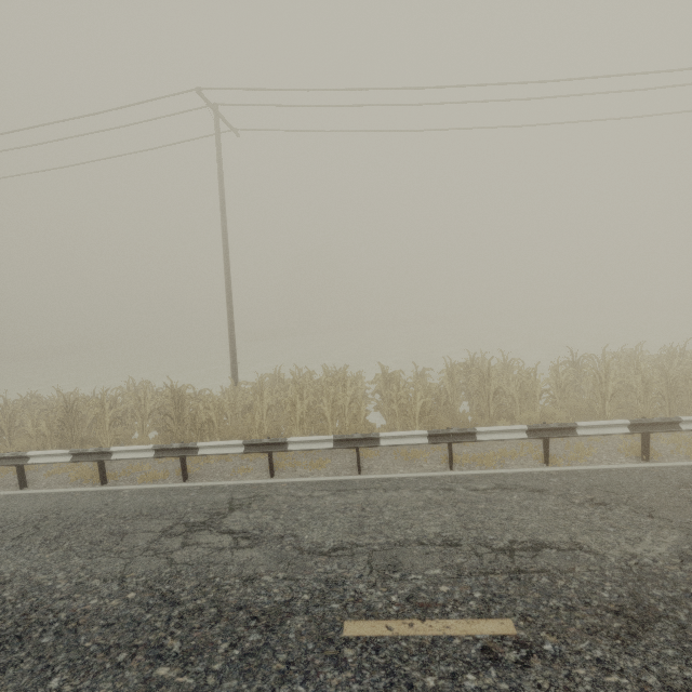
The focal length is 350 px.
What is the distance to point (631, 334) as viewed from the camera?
31.3 m

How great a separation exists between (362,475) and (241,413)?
5.70 meters

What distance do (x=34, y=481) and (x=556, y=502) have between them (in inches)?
463

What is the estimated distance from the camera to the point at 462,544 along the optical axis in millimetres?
4852

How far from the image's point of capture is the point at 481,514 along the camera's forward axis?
18.2 feet

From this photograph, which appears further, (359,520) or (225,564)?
(359,520)

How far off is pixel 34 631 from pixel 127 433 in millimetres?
7693

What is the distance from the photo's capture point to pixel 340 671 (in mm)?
3248

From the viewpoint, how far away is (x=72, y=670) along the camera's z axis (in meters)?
3.46

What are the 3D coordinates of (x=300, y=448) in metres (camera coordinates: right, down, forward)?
(-0.99, 2.21, 7.47)

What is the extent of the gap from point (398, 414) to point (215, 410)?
5.19 m

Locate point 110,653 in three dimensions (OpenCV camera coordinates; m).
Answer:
(-2.45, 3.21, 3.61)

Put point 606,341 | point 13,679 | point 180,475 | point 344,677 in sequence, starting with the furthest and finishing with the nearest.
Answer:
point 606,341 > point 180,475 > point 13,679 > point 344,677

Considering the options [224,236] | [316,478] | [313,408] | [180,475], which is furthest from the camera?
[224,236]

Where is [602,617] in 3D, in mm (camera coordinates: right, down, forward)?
(2654, 2811, 3576)

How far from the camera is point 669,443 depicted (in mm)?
8055

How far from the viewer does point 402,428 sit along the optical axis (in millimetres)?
10258

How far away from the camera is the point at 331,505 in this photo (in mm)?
6172

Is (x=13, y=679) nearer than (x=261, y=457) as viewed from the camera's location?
Yes

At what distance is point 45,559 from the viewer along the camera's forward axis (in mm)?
5223

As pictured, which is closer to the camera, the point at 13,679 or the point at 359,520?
the point at 13,679
